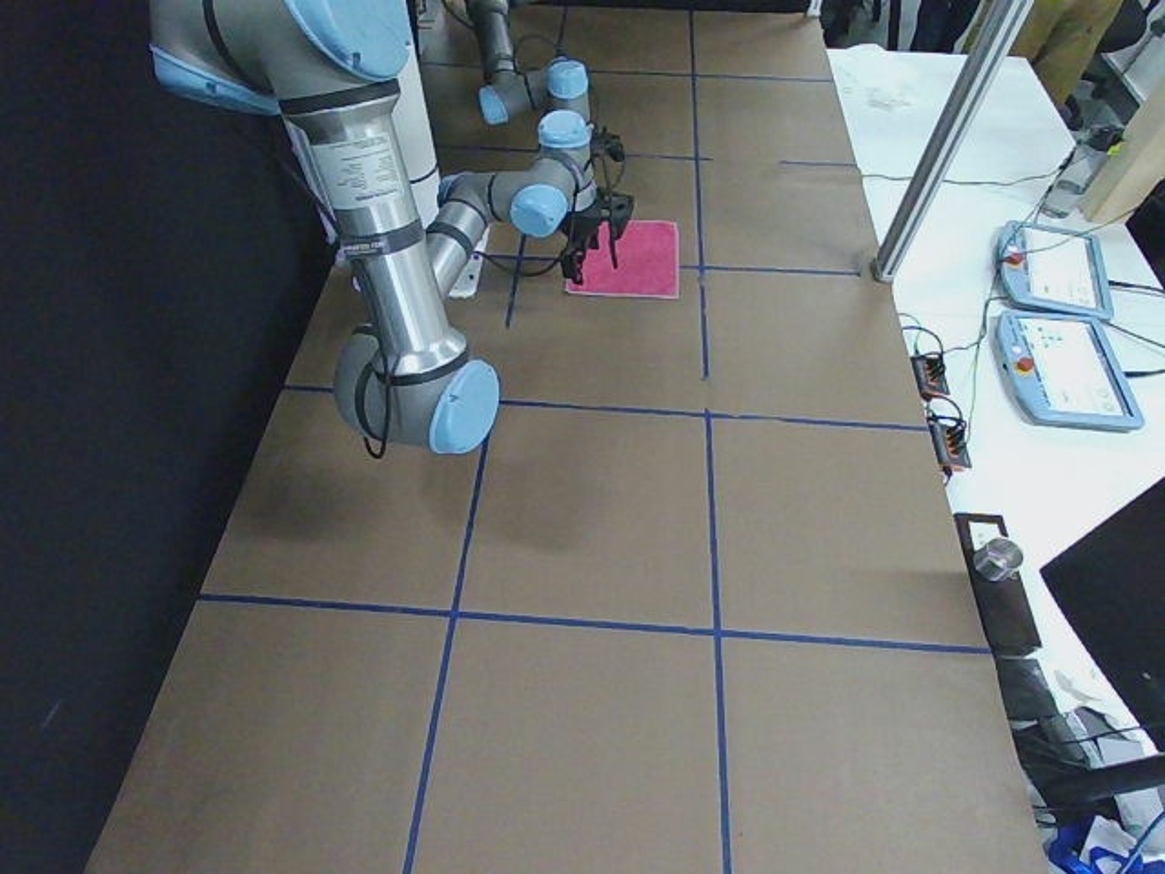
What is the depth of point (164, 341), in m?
1.039
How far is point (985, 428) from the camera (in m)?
1.344
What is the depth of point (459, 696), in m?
0.952
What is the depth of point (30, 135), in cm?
74.1
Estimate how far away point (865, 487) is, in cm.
114.7
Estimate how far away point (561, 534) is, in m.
1.096
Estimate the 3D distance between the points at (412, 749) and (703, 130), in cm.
159.0
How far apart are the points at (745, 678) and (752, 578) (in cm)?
15.5
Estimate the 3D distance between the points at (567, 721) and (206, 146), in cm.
106.2
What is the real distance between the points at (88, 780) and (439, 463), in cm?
67.7
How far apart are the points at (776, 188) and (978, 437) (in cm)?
73.8
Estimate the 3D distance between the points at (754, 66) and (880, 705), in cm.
176.2
